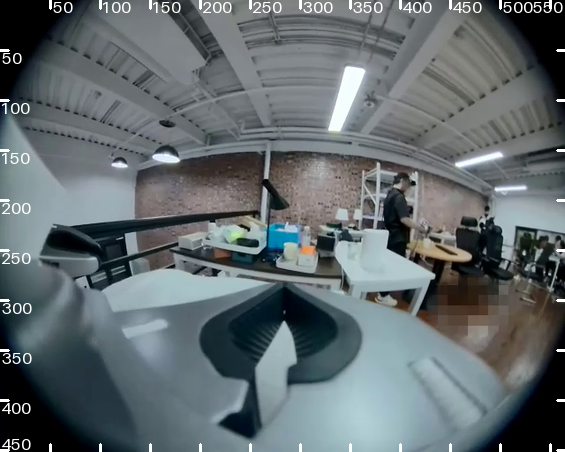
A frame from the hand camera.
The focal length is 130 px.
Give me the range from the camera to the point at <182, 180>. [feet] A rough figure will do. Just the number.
11

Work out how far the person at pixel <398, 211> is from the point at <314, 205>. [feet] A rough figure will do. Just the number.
6

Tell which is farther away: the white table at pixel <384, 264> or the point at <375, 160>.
point at <375, 160>

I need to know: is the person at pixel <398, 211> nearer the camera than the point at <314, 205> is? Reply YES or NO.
YES

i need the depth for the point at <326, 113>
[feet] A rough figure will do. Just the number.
7

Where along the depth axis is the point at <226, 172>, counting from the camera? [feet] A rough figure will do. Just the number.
10

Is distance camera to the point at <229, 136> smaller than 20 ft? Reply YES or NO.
YES

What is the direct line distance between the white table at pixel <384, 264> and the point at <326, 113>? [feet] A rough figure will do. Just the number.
9

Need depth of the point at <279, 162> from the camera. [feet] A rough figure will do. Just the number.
9

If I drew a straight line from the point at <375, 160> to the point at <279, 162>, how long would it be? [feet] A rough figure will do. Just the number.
7

